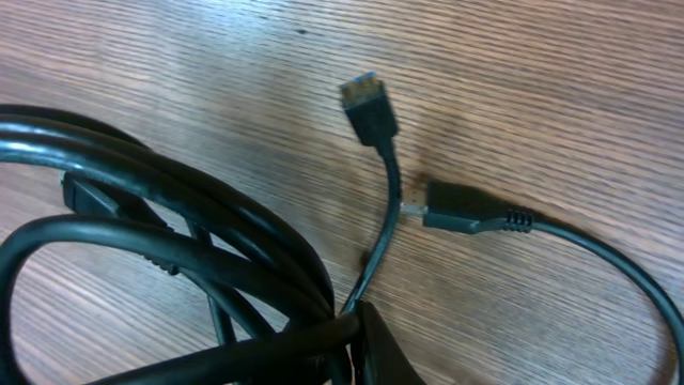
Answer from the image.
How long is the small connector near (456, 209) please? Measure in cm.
5.2 cm
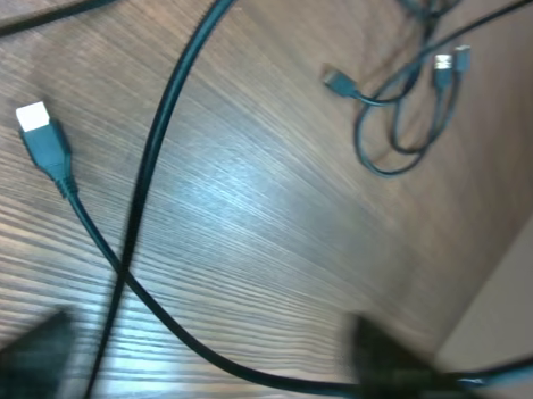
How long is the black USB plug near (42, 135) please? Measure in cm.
5.6 cm
